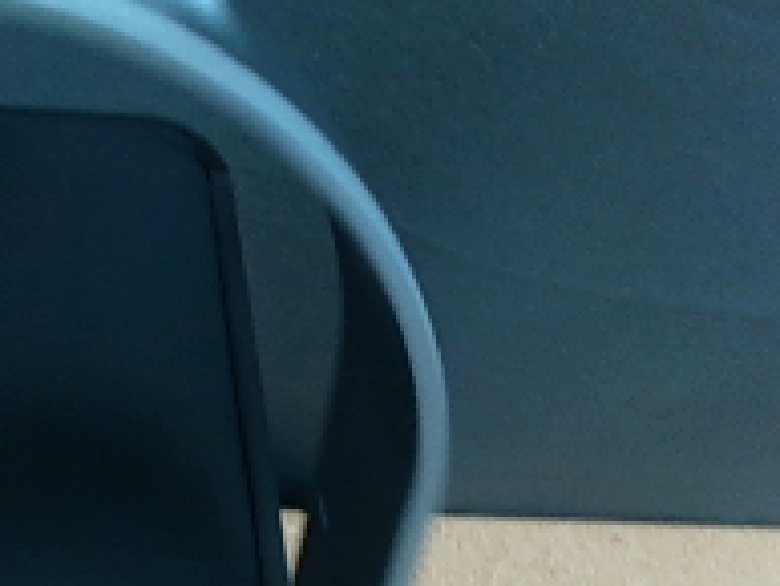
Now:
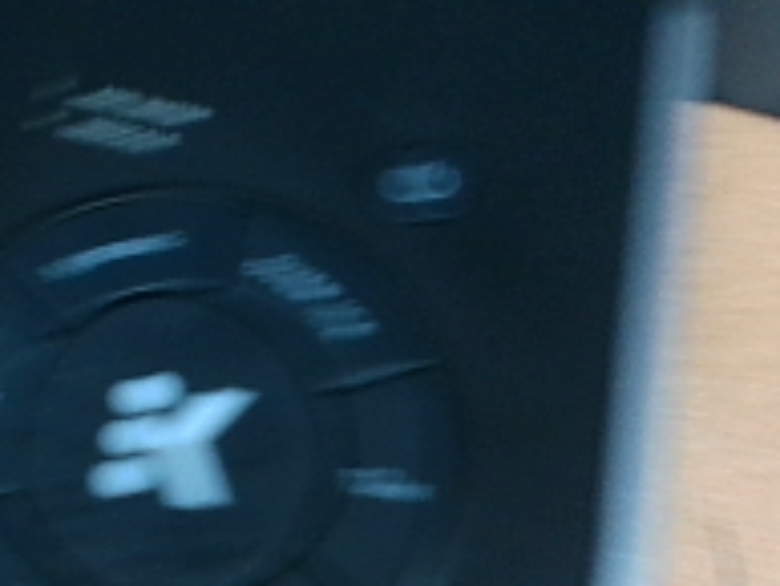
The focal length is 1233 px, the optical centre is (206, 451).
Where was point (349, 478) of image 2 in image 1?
out of view
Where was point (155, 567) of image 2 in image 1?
out of view
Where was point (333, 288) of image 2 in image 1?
out of view
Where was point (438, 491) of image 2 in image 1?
out of view
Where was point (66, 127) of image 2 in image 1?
out of view
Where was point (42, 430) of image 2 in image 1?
out of view
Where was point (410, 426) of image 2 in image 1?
out of view
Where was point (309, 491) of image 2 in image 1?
out of view
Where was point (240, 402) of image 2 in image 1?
out of view
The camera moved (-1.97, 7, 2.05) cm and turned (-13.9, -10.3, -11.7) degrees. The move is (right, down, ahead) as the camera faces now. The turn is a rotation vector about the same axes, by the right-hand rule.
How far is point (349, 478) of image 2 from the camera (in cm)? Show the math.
Match in image 1: out of view, so can't triangulate
Depth ≈ 14.7 cm
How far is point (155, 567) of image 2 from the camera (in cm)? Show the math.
Match in image 1: out of view, so can't triangulate
Depth ≈ 14.1 cm
